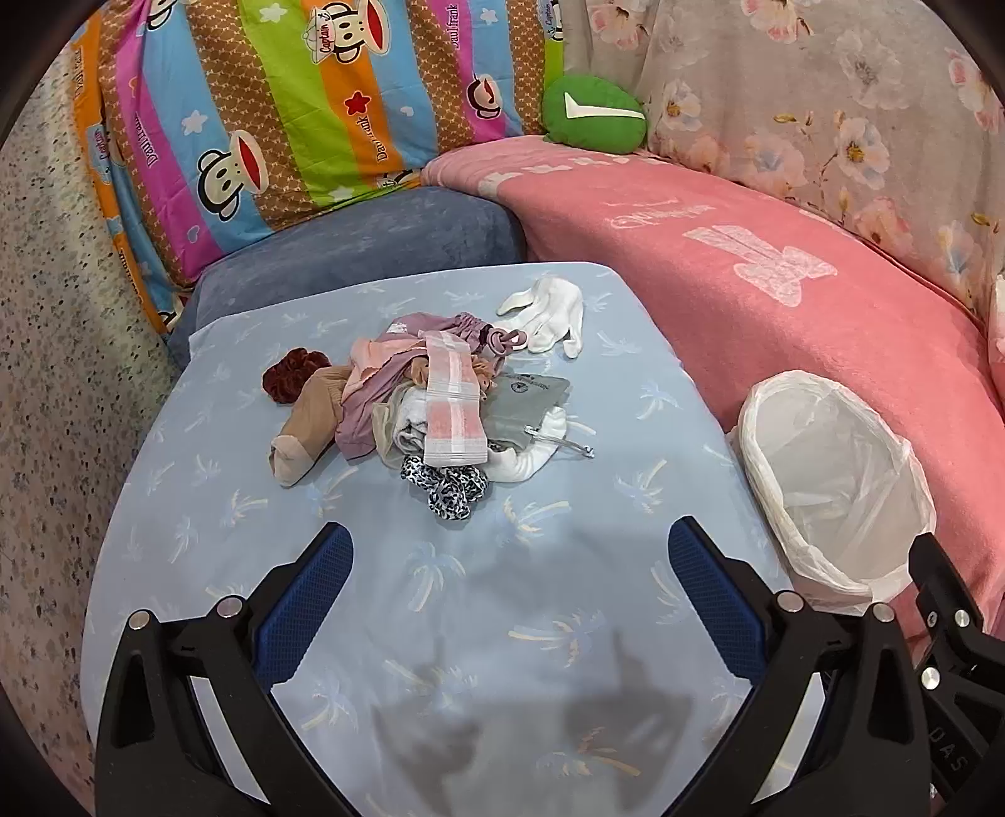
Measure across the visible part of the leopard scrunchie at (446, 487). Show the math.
True span ~ 5.1 cm
Edges: (412, 483), (482, 497)
Span in pixels = sqrt((482 - 412)**2 + (497 - 483)**2) = 71 px
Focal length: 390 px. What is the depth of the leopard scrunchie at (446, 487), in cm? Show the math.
Depth = focal length * true span / span in pixels = 390 * 5.1 / 71 = 28.0 cm
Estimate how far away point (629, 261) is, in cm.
52.5
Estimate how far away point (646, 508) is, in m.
0.264
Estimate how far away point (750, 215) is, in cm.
61.0
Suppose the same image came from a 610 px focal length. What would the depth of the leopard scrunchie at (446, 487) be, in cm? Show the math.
Depth = focal length * true span / span in pixels = 610 * 5.1 / 71 = 43.8 cm
